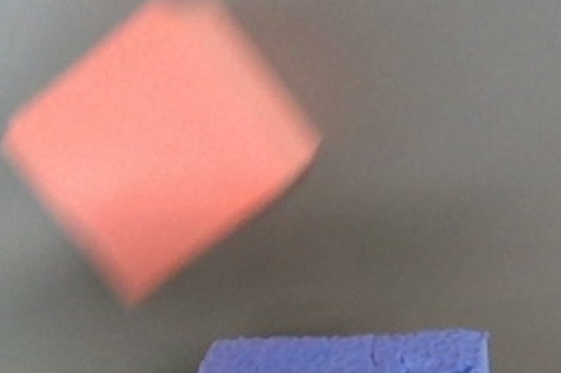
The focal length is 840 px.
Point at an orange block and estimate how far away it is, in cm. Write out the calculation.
Pixel: (172, 131)
Edges: (92, 52), (233, 228)
Span in pixels = √((233 - 92)² + (228 - 52)²) = 226 px
True span ≈ 5.9 cm
Depth = focal length · true span / span in pixels = 840 · 5.9 / 226 = 21.9 cm
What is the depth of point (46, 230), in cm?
30.7
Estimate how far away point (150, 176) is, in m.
0.22
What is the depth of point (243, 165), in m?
0.22
